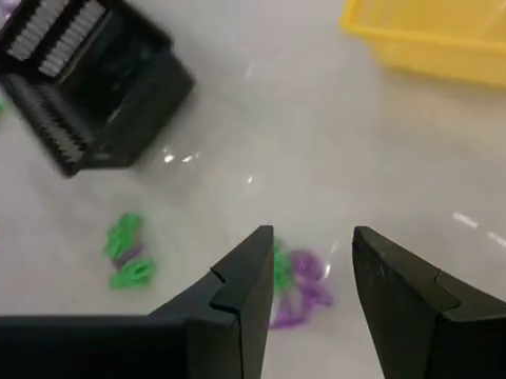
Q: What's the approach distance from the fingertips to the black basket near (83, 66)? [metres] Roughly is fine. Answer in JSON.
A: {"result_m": 0.21}
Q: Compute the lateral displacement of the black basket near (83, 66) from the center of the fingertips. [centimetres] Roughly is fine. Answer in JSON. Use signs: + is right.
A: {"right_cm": -19}
